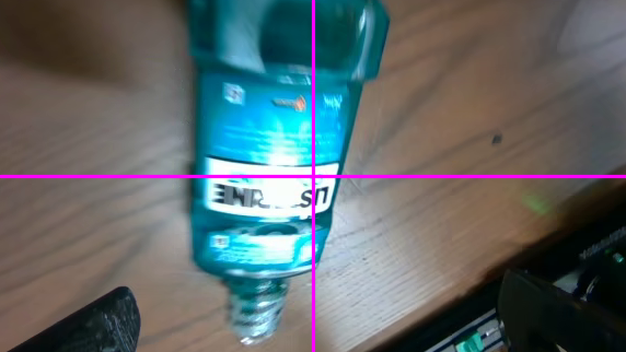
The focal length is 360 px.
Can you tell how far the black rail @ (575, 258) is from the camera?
roughly 28.8 cm
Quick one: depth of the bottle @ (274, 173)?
roughly 15.2 cm
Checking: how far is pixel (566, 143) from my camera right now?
roughly 25.7 cm
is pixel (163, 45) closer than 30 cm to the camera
yes
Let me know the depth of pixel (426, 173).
roughly 23.0 cm
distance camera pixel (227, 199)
roughly 15.5 cm
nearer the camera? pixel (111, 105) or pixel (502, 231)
pixel (111, 105)
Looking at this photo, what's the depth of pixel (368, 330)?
roughly 28.1 cm
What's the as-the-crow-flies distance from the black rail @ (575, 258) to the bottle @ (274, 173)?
roughly 27.6 cm
